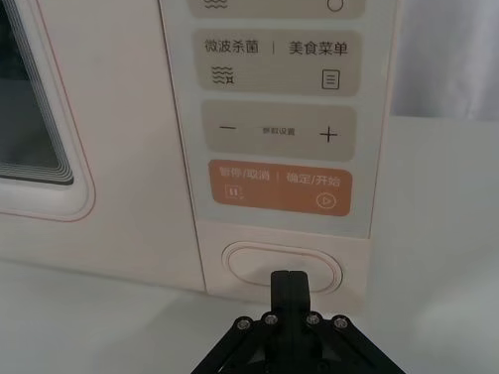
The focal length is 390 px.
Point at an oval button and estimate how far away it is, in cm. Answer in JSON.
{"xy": [251, 262], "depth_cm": 18.8}
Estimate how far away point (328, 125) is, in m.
0.144
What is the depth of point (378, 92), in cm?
13.5
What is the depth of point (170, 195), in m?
0.178
